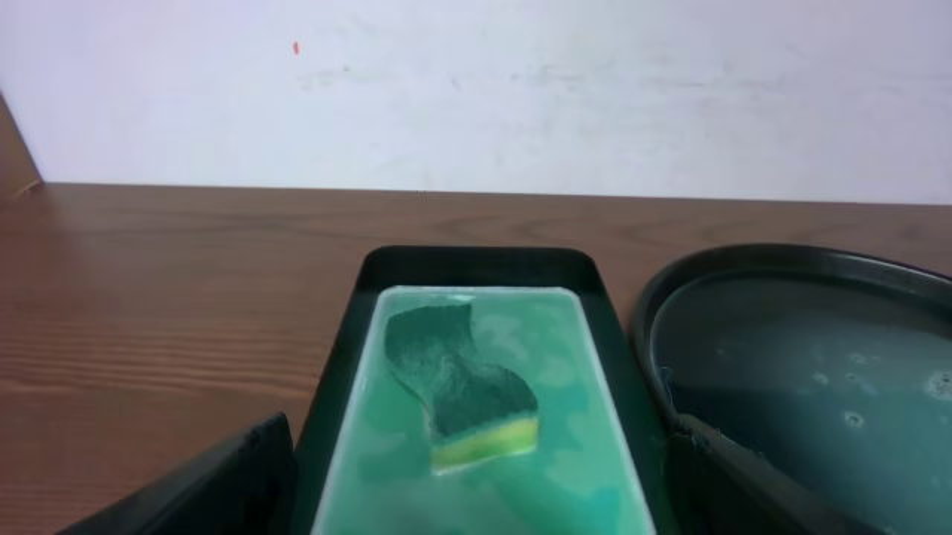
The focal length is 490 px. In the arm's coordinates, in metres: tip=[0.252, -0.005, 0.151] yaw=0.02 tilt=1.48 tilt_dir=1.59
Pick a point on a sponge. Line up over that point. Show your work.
Sponge: at (463, 394)
Where the gripper would land: below the picture
Gap right in the picture: about -0.004 m
Gap up in the picture: about 0.138 m
Picture right, in the arm's axes = (cos(yaw), sin(yaw)) = (cos(0.02), sin(0.02)) = (1.000, 0.020)
Picture up, in the arm's axes = (-sin(yaw), cos(yaw)) = (-0.020, 1.000)
Move = gap right * picture right + gap up * picture up = -0.004 * (1.000, 0.020) + 0.138 * (-0.020, 1.000) = (-0.007, 0.138) m
Goal = tip + move = (0.252, -0.005) + (-0.007, 0.138) = (0.245, 0.133) m
Length of the move = sqrt((-0.007)^2 + 0.138^2) = 0.138 m
Lined up before the move (within 0.02 m)? 0.138 >= 0.02, so no
